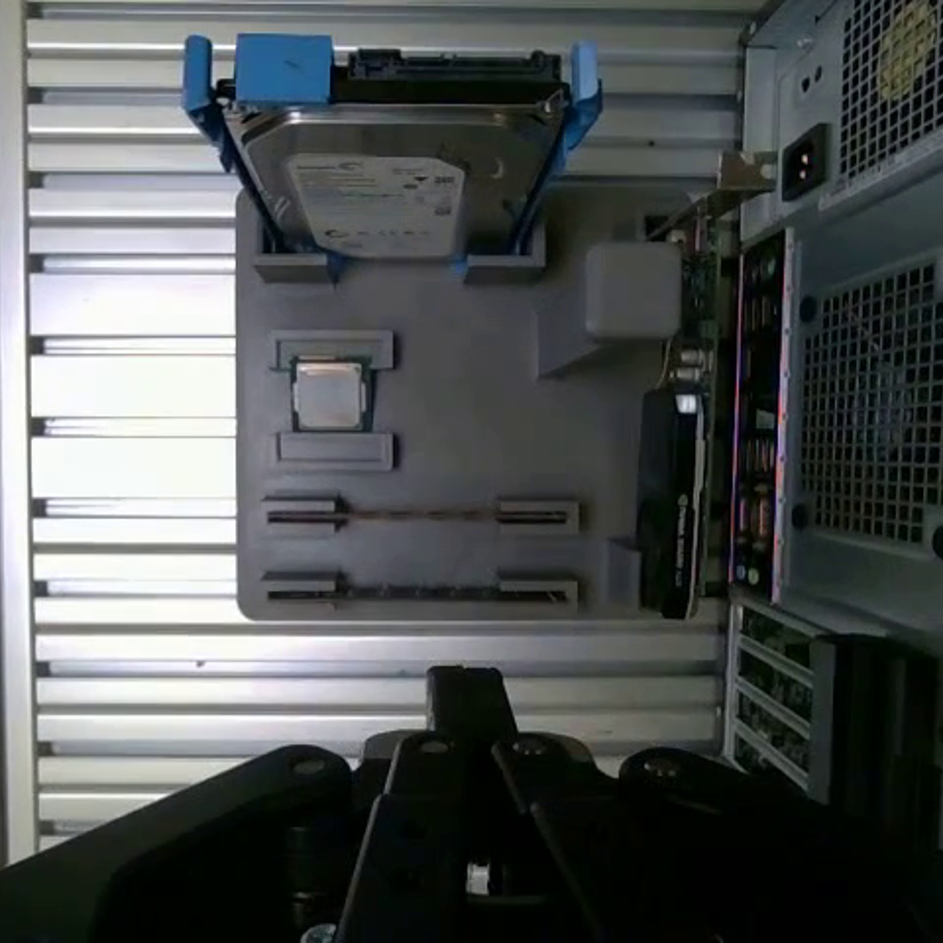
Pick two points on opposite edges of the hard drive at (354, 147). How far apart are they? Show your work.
True span ≈ 10.9 cm
Opposite edges: (214, 142), (564, 155)
Span in the image = √((564 - 214)² + (155 - 142)²) = 350 px
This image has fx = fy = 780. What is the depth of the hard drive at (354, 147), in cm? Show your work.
Depth = focal length · true span / span in the image = 780 · 10.9 / 350 = 24.3 cm
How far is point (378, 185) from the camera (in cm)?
26.8
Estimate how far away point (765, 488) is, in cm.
33.3
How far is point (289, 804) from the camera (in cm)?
10.0
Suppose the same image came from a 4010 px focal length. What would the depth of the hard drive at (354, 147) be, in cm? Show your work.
Depth = focal length · true span / span in the image = 4010 · 10.9 / 350 = 124.9 cm
